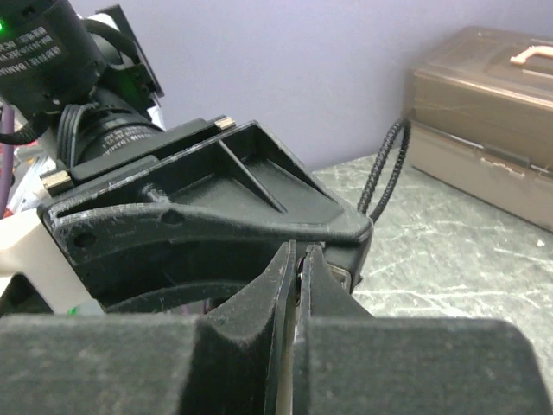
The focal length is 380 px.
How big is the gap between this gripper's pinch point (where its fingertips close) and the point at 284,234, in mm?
13

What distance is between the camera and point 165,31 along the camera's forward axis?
623 mm

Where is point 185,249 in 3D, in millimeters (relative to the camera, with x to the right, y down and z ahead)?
(-46, 21, 198)

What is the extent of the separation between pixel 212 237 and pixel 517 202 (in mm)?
561

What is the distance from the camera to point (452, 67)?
0.555m

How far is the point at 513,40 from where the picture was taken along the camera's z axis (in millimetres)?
565

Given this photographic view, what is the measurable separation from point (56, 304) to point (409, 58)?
700 mm

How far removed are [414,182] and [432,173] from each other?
3.8cm

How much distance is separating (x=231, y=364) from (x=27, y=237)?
15.7 centimetres

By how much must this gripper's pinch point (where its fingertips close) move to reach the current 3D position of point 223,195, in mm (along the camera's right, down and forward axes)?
(-34, -23, 26)

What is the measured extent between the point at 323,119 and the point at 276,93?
0.112 metres

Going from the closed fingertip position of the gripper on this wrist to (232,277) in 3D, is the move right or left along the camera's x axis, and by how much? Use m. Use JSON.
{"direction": "left", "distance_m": 0.032}

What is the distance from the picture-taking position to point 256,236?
15.9 centimetres

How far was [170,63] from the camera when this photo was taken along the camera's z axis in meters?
0.657

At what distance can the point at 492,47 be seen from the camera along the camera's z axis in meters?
0.567

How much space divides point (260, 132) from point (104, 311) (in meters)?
0.114

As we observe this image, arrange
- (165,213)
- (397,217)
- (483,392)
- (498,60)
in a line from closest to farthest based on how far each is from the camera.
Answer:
(483,392) < (165,213) < (498,60) < (397,217)

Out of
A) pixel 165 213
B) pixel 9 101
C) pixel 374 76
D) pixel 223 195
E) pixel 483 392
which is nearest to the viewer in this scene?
pixel 483 392

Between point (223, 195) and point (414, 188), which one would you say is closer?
point (223, 195)

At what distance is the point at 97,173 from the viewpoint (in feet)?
0.544

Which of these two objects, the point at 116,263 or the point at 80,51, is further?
the point at 80,51

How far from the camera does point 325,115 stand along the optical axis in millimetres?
753

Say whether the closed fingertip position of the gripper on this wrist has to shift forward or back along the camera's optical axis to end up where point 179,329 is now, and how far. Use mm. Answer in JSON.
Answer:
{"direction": "back", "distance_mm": 115}

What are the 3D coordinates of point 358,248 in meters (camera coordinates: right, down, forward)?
(0.035, 0.017, 0.156)

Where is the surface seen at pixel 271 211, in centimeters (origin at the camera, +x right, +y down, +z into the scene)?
(-0.2, 0.2, 16.6)

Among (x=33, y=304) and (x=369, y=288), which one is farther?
(x=369, y=288)

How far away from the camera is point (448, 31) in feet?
2.180
